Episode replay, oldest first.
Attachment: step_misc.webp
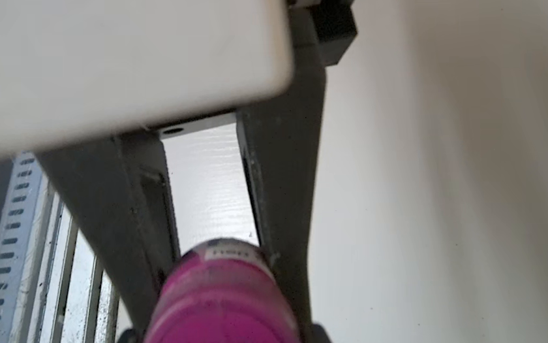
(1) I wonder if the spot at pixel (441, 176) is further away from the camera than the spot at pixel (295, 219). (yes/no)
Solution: Yes.
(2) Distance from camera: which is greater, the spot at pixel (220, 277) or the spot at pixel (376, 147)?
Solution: The spot at pixel (376, 147).
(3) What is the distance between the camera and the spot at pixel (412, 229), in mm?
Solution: Around 264 mm.
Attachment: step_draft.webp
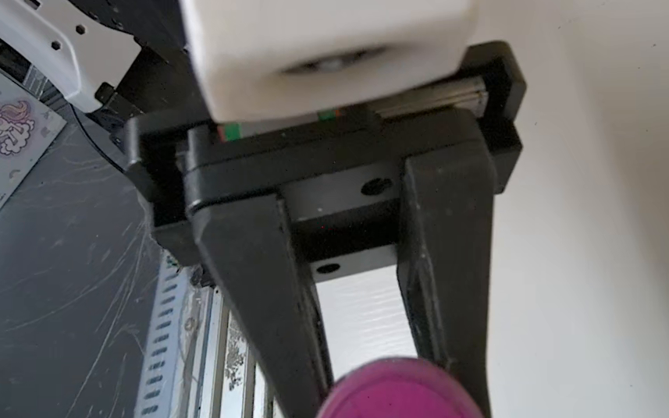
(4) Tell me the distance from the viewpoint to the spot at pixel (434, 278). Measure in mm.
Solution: Around 117 mm.
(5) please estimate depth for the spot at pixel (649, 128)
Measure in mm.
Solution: Around 306 mm.
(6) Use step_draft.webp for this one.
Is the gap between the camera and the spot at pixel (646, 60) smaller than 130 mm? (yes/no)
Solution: No.
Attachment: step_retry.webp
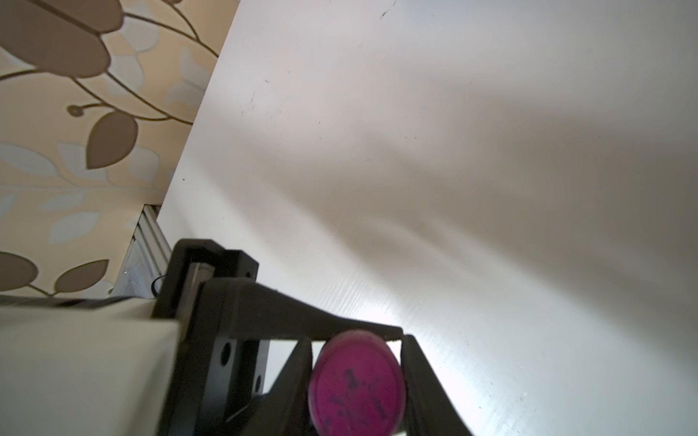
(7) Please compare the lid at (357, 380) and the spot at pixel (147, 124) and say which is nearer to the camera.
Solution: The lid at (357, 380).
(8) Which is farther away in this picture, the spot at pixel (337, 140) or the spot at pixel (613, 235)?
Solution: The spot at pixel (337, 140).
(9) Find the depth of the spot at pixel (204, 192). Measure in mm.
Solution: Around 381 mm.
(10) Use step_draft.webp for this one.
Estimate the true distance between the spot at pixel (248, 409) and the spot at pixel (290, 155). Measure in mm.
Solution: Around 288 mm.
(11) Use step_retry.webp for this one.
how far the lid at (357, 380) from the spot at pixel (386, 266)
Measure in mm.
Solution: Around 144 mm.
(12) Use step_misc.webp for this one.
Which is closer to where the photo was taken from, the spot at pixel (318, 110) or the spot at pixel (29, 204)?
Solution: The spot at pixel (318, 110).
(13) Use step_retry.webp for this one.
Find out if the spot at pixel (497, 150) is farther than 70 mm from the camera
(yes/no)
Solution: Yes.
